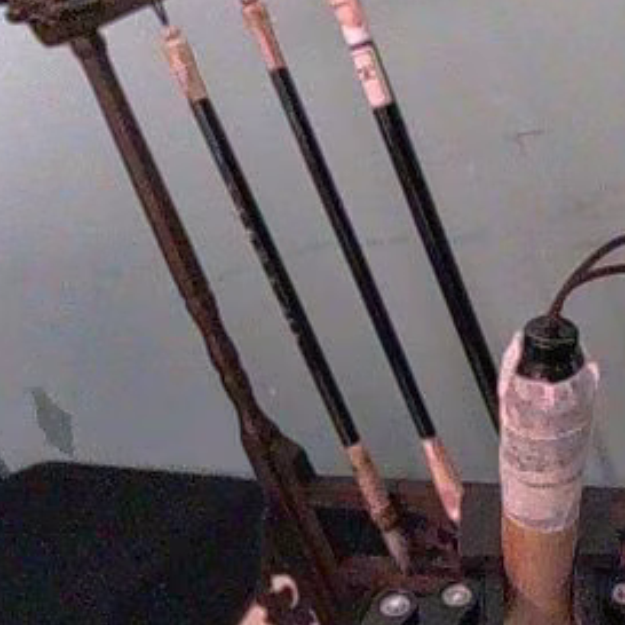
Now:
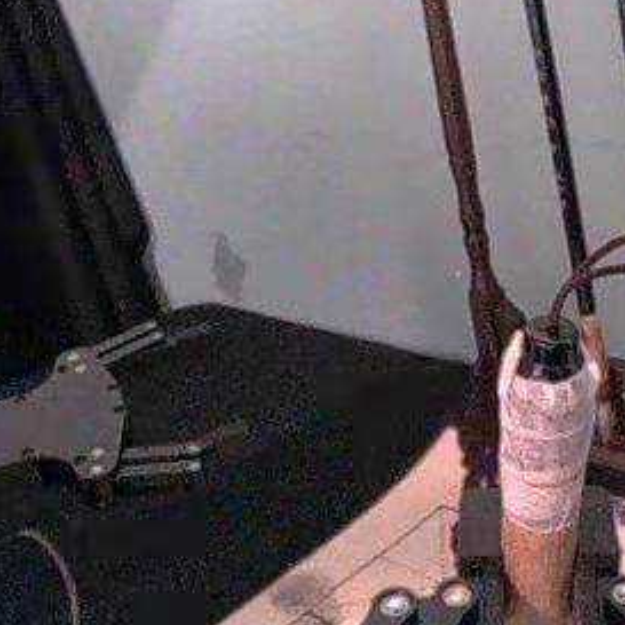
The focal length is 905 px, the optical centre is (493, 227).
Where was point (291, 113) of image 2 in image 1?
[74, 256]
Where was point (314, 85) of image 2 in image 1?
[89, 225]
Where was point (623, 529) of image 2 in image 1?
out of view
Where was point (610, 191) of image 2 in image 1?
[393, 288]
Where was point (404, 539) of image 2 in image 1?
out of view
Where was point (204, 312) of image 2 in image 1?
[37, 475]
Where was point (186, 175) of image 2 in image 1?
out of view
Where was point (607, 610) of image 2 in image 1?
on the gripper
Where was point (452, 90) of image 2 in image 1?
[167, 233]
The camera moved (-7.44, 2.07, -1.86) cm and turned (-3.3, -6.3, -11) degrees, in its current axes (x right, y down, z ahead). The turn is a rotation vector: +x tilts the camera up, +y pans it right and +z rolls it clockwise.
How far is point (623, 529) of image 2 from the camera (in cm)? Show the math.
Match in image 1: out of view, so can't triangulate
Estimated depth: about 47.2 cm
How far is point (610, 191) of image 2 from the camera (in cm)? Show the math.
Match in image 1: (393, 288)
Lens distortion: small
Corrected for the turn = (393, 288) rotated by (3.3, 6.3, 11) degrees = (488, 225)
Shift in x = 488 - 610 = -122 px
Pixels from centre = 488 - 493 = -5 px
Depth = (focal length * move right - pixels from centre * move ahead) / shift = (905 * (-7.44) - (-5) * (-1.86)) / (-122) = (-6733.2 - 9.3) / (-122) = -6742.5 / (-122) = 55.3 cm
